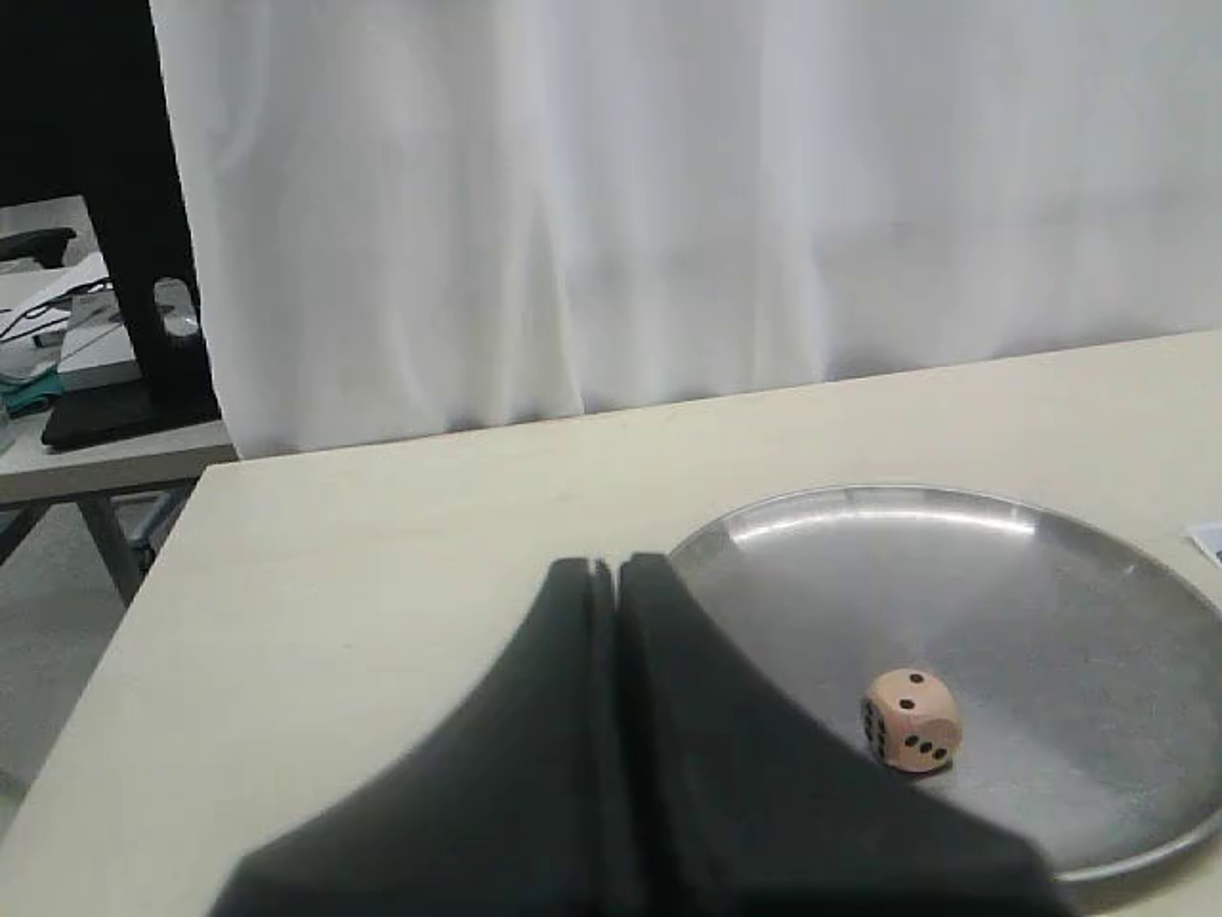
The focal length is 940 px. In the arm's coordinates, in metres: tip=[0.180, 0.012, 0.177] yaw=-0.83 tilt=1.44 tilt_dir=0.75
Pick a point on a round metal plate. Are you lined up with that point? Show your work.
Round metal plate: at (1072, 610)
Where the gripper would land if lowered vertically: below the picture
Offset right in the picture ≈ 0.207 m
Offset up in the picture ≈ 0.262 m
Picture right, in the arm's axes = (cos(yaw), sin(yaw)) = (cos(-0.83), sin(-0.83)) = (0.675, -0.738)
Picture up, in the arm's axes = (-sin(yaw), cos(yaw)) = (0.738, 0.675)
Move = offset right × picture right + offset up × picture up = 0.207 × (0.675, -0.738) + 0.262 × (0.738, 0.675) = (0.333, 0.024) m
New position = tip + move = (0.180, 0.012) + (0.333, 0.024) = (0.513, 0.036) m
Distance to move = √(0.333² + 0.024²) = 0.334 m
Lined up (within 0.02 m)? 0.334 ≥ 0.02, so no
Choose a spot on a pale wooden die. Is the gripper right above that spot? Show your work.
Pale wooden die: at (911, 719)
Where the gripper would land if lowered vertically: below the picture
Offset right in the picture ≈ 0.103 m
Offset up in the picture ≈ 0.170 m
Picture right, in the arm's axes = (cos(yaw), sin(yaw)) = (cos(-0.83), sin(-0.83)) = (0.675, -0.738)
Picture up, in the arm's axes = (-sin(yaw), cos(yaw)) = (0.738, 0.675)
Move = offset right × picture right + offset up × picture up = 0.103 × (0.675, -0.738) + 0.170 × (0.738, 0.675) = (0.195, 0.039) m
New position = tip + move = (0.180, 0.012) + (0.195, 0.039) = (0.375, 0.051) m
Distance to move = √(0.195² + 0.039²) = 0.199 m
Lined up (within 0.02 m)? 0.199 ≥ 0.02, so no
